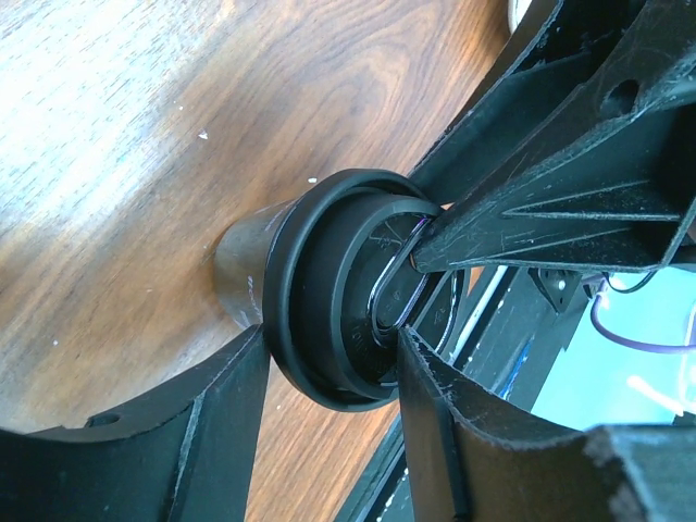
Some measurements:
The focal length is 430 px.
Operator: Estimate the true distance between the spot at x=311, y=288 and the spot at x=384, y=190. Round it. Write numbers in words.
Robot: Five centimetres.
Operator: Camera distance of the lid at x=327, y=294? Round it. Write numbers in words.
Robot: Twelve centimetres.
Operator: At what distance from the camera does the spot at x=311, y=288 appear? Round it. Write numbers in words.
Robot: Thirteen centimetres.
